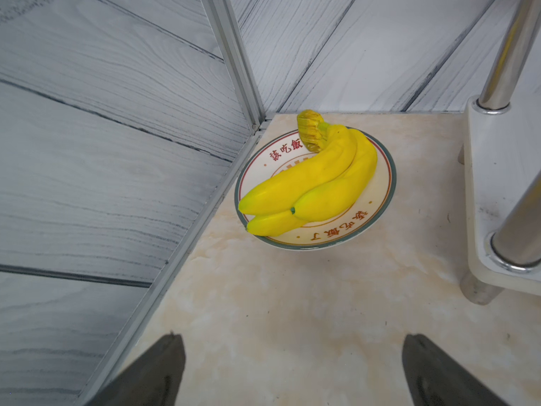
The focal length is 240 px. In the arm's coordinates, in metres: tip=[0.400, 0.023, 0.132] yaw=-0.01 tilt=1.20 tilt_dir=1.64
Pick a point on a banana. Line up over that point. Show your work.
Banana: at (335, 196)
Where the gripper would land: (316, 385)
Gap right in the picture ≈ 0.035 m
Gap up in the picture ≈ 0.130 m
Picture right, in the arm's axes = (cos(yaw), sin(yaw)) = (cos(-0.01), sin(-0.01)) = (1.000, -0.010)
Picture up, in the arm's axes = (-sin(yaw), cos(yaw)) = (0.010, 1.000)
Move = gap right · picture right + gap up · picture up = 0.035 · (1.000, -0.010) + 0.130 · (0.010, 1.000) = (0.036, 0.130) m
Target = tip + move = (0.400, 0.023) + (0.036, 0.130) = (0.436, 0.153) m
Length of the move = √(0.036² + 0.130²) = 0.135 m
Lined up already (within 0.02 m)? 0.135 ≥ 0.02, so no
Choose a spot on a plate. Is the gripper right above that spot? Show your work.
Plate: at (285, 152)
Where the gripper would land: (316, 385)
Gap right in the picture ≈ -0.020 m
Gap up in the picture ≈ 0.264 m
Picture right, in the arm's axes = (cos(yaw), sin(yaw)) = (cos(-0.01), sin(-0.01)) = (1.000, -0.010)
Picture up, in the arm's axes = (-sin(yaw), cos(yaw)) = (0.010, 1.000)
Move = gap right · picture right + gap up · picture up = -0.020 · (1.000, -0.010) + 0.264 · (0.010, 1.000) = (-0.017, 0.264) m
Target = tip + move = (0.400, 0.023) + (-0.017, 0.264) = (0.383, 0.287) m
Length of the move = √((-0.017)² + 0.264²) = 0.265 m
Lined up (within 0.02 m)? 0.265 ≥ 0.02, so no
